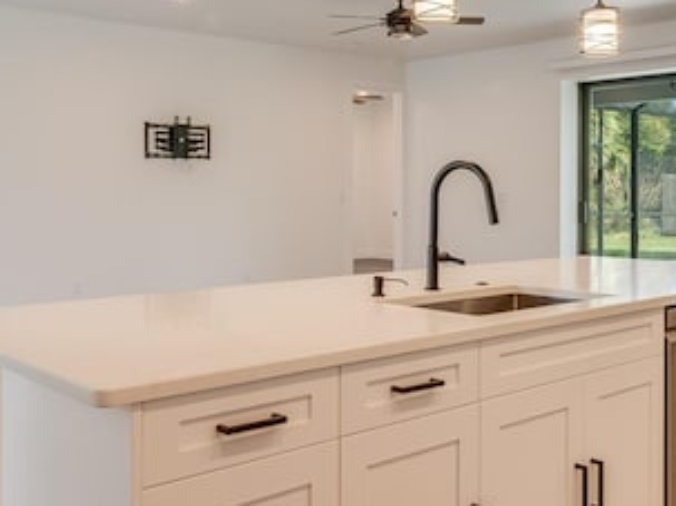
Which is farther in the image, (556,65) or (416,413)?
(556,65)

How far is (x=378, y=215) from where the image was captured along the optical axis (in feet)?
41.5

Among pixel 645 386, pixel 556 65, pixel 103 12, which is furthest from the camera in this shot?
pixel 556 65

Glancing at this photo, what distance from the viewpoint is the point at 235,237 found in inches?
321

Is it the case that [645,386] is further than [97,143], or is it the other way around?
[97,143]

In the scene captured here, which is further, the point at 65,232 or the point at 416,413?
the point at 65,232

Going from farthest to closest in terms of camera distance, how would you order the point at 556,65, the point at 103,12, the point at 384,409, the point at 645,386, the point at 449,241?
the point at 449,241 → the point at 556,65 → the point at 103,12 → the point at 645,386 → the point at 384,409

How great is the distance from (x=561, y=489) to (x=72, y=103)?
19.2 feet

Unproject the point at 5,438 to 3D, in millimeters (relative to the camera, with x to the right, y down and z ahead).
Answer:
(-723, 400, 1752)

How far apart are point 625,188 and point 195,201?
168 inches

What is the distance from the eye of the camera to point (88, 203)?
7.04m

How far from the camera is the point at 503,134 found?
8.68m

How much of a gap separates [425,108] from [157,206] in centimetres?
352

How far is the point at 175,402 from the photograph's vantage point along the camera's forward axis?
4.56ft

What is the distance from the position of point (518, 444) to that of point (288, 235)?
21.7 feet

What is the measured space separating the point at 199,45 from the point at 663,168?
4639 millimetres

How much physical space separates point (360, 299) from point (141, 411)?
1.12 metres

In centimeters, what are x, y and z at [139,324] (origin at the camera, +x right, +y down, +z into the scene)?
(-47, 17, 192)

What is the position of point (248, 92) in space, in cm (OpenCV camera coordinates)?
(-92, -165, 812)

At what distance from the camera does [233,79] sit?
26.2 ft

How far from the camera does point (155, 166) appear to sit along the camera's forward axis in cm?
748

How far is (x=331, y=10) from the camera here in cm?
671

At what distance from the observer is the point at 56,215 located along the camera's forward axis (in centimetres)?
686
